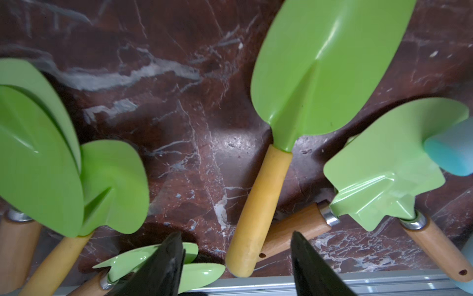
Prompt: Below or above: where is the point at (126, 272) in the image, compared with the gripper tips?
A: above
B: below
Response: B

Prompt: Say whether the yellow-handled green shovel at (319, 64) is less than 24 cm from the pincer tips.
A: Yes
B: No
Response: A

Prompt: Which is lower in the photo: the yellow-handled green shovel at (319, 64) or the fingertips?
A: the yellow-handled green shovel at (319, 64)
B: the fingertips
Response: B

